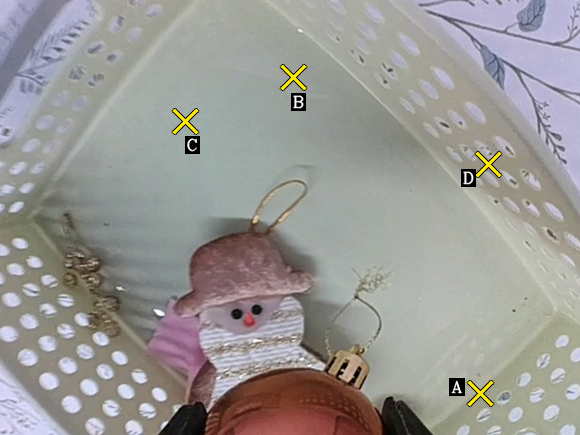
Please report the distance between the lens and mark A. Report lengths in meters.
Approximately 0.19 metres
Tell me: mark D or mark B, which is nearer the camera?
Mark D
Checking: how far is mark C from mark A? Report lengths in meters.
Approximately 0.22 metres
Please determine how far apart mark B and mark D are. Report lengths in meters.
Approximately 0.10 metres
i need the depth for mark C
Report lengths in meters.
Approximately 0.19 metres
